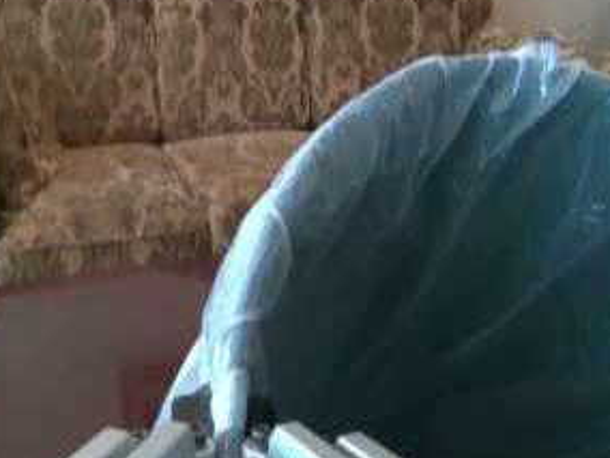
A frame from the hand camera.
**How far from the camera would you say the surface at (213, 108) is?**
91.4 in

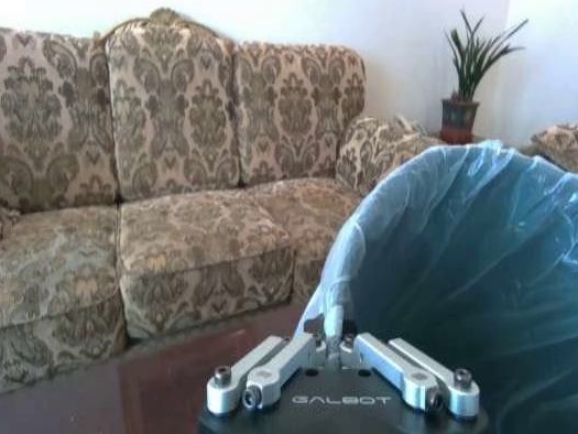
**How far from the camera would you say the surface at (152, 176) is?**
63.8 in

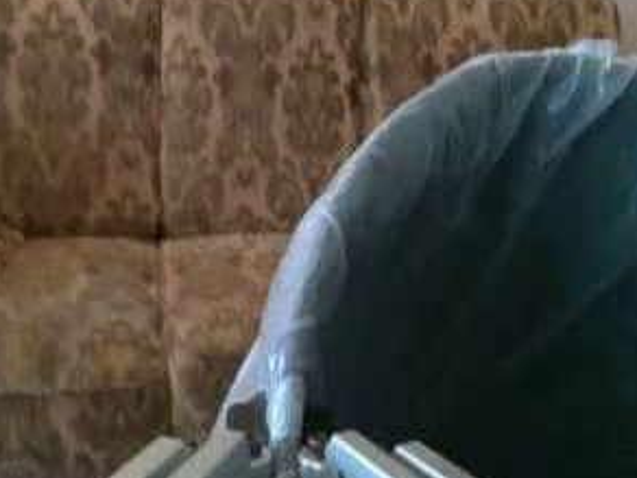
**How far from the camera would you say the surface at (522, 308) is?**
11.8 in

